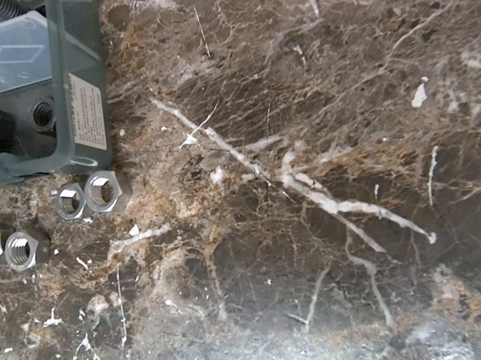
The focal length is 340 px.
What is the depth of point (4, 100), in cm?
23.2
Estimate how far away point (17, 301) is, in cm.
22.6
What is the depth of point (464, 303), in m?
0.16
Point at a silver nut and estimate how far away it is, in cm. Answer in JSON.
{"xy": [103, 180], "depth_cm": 20.4}
